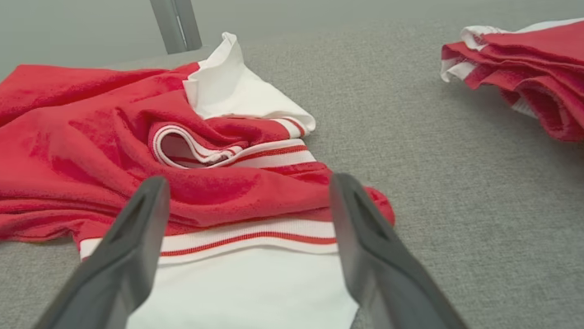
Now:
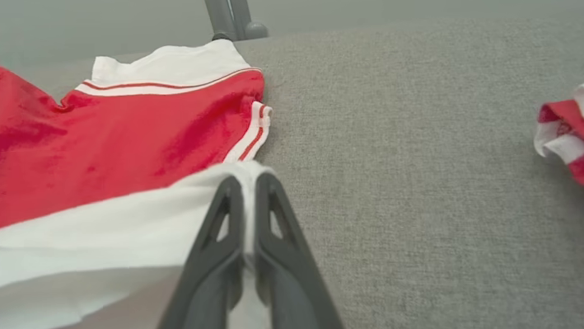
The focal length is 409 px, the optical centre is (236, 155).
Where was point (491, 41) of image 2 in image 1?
[404, 29]
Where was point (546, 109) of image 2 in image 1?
[445, 48]
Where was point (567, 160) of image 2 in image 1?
[463, 77]
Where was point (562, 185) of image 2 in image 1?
[464, 101]
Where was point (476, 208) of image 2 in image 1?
[408, 119]
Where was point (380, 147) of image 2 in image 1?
[335, 94]
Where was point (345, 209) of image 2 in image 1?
[317, 131]
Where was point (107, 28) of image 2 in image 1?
[66, 59]
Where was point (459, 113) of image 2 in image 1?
[388, 70]
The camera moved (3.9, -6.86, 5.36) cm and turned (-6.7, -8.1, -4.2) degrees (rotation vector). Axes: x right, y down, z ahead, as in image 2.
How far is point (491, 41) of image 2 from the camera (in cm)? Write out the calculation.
In image 1: (404, 29)
Lens distortion: small
Corrected for the turn = (404, 29) rotated by (6.7, 8.1, 4.2) degrees = (498, -21)
Parallax in y = -21 - 41 = -62 px
Pixels from centre = -21 - 155 = -176 px
Depth = (focal length * move down - pixels from centre * move ahead) / parallax = (409 * (-6.86) - (-176) * 5.36) / (-62) = (-2805.74 - (-943.36)) / (-62) = -1862.38 / (-62) = 30.0 cm
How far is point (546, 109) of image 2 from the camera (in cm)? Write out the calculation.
In image 1: (445, 48)
Lens distortion: small
Corrected for the turn = (445, 48) rotated by (6.7, 8.1, 4.2) degrees = (545, 3)
Parallax in y = 3 - 109 = -106 px
Pixels from centre = 3 - 155 = -152 px
Depth = (focal length * move down - pixels from centre * move ahead) / parallax = (409 * (-6.86) - (-152) * 5.36) / (-106) = (-2805.74 - (-814.72)) / (-106) = -1991.02 / (-106) = 18.8 cm
